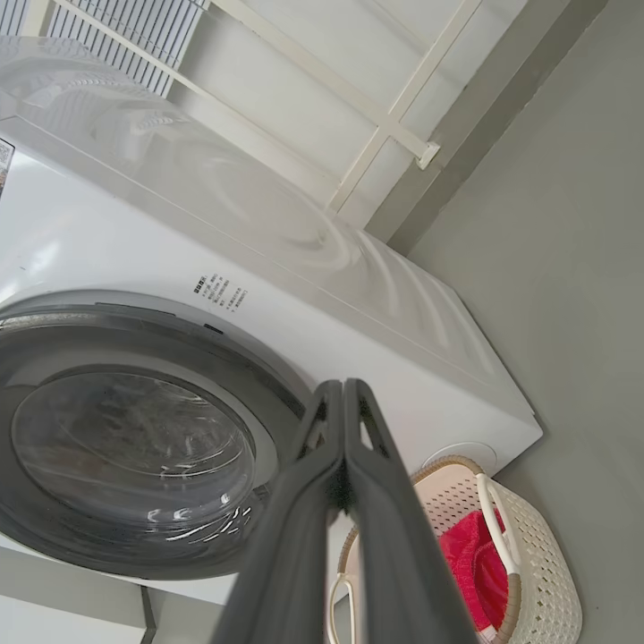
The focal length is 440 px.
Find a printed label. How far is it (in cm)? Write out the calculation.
Position in the image: (216, 289)
Endpoints: (198, 278), (240, 302)
Apparent size = sqrt((240 - 198)**2 + (302 - 278)**2) = 48 px
Physical size ~ 4.8 cm
Depth = focal length * physical size / apparent size = 440 * 4.8 / 48 = 44.0 cm
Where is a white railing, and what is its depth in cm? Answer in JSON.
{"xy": [384, 117], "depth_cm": 125.3}
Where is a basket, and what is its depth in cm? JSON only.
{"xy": [455, 488], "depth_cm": 59.9}
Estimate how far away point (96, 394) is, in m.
0.549
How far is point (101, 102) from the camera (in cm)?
55.2
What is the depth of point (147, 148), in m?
0.528
